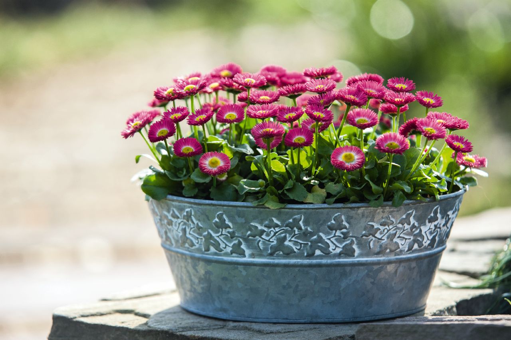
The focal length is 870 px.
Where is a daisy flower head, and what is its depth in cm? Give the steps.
Pixel: (348, 158)
Edge pixels: (330, 157), (365, 158)
Apparent size = sqrt((365 - 330)^2 + (158 - 157)^2) = 35 px
Actual size ≈ 3.3 cm
Depth = focal length * actual size / apparent size = 870 * 3.3 / 35 = 82.0 cm
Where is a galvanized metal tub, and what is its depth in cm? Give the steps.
Pixel: (302, 257)
Edge pixels: (167, 257), (440, 254)
Apparent size = sqrt((440 - 167)^2 + (257 - 254)^2) = 273 px
Actual size ≈ 27.4 cm
Depth = focal length * actual size / apparent size = 870 * 27.4 / 273 = 87.3 cm
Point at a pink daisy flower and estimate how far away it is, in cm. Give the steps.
Pixel: (364, 78)
Edge pixels: (346, 80), (382, 77)
Apparent size = sqrt((382 - 346)^2 + (80 - 77)^2) = 36 px
Actual size ≈ 3.9 cm
Depth = focal length * actual size / apparent size = 870 * 3.9 / 36 = 94.2 cm
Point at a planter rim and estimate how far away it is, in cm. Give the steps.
Pixel: (309, 206)
Edge pixels: (164, 198), (466, 190)
Apparent size = sqrt((466 - 164)^2 + (198 - 190)^2) = 302 px
Actual size ≈ 29.7 cm
Depth = focal length * actual size / apparent size = 870 * 29.7 / 302 = 85.6 cm
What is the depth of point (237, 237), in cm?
87.1
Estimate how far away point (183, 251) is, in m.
0.913
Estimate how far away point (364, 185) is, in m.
0.854
